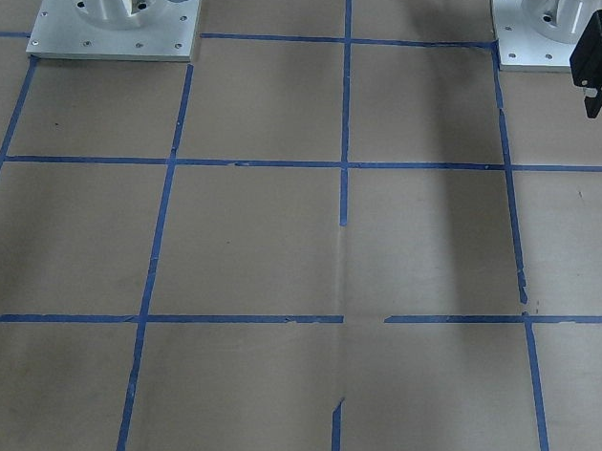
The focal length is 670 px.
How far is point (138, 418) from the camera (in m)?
0.78
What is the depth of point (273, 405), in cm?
79.6
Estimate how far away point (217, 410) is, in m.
0.79
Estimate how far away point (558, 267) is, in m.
0.91
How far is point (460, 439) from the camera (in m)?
0.79
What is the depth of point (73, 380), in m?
0.80
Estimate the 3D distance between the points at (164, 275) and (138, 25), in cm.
44.3
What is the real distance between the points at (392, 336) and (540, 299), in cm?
20.3
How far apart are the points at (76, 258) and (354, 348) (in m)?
0.39
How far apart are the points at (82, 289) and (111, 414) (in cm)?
17.6
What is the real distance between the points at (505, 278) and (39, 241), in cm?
62.8
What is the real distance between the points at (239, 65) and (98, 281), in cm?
39.9
